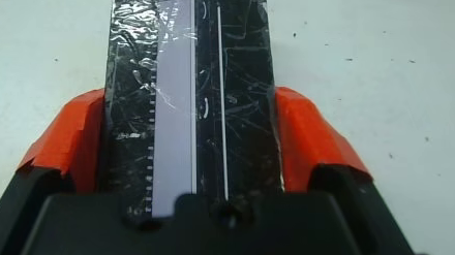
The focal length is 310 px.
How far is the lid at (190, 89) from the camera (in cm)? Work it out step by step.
Real size ≈ 6.2 cm
Opposite edges: (105, 93), (274, 87)
Apparent size = √((274 - 105)² + (93 - 87)²) = 169 px
Distance from the camera = focal length · real size / apparent size = 310 · 6.2 / 169 = 11.4 cm
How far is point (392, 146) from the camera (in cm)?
15.3
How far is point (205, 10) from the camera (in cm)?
12.6
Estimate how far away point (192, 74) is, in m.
0.115
